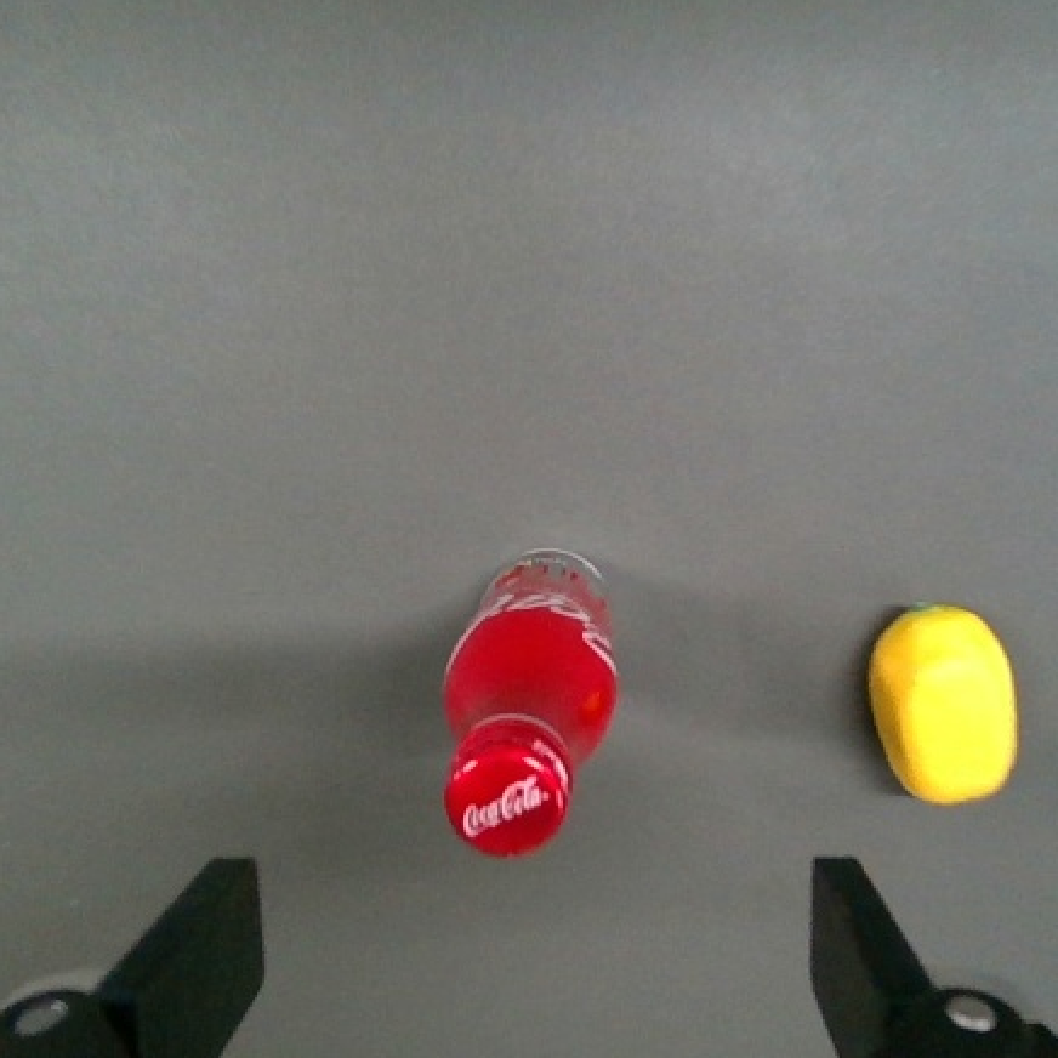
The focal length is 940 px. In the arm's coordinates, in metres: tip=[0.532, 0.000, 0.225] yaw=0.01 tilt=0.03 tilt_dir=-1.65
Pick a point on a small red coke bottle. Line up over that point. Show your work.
Small red coke bottle: at (532, 663)
Where the gripper would land: (542, 749)
Error right in the picture ≈ -0.005 m
Error up in the picture ≈ 0.007 m
Picture right, in the arm's axes = (cos(yaw), sin(yaw)) = (cos(0.01), sin(0.01)) = (1.000, 0.010)
Picture up, in the arm's axes = (-sin(yaw), cos(yaw)) = (-0.010, 1.000)
Move = error right * picture right + error up * picture up = -0.005 * (1.000, 0.010) + 0.007 * (-0.010, 1.000) = (-0.005, 0.007) m
New position = tip + move = (0.532, 0.000) + (-0.005, 0.007) = (0.527, 0.007) m
Distance to move = sqrt((-0.005)^2 + 0.007^2) = 0.009 m
Lined up to begin with (within 0.02 m)? 0.009 < 0.02, so yes
